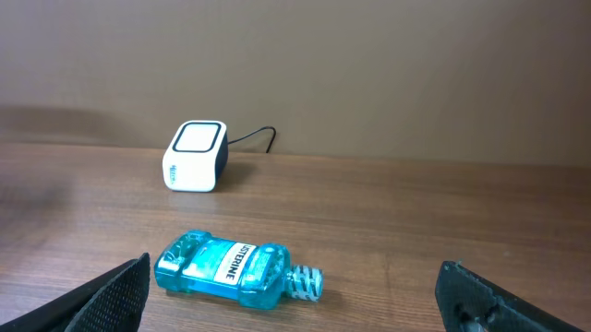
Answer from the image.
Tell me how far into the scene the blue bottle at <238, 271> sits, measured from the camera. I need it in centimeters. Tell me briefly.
The blue bottle at <238, 271> has a depth from the camera of 28.2cm.
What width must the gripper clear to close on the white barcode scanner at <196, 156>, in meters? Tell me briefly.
The estimated width of the white barcode scanner at <196, 156> is 0.105m.
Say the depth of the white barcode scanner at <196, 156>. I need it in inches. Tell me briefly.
The distance from the camera to the white barcode scanner at <196, 156> is 19.0in.
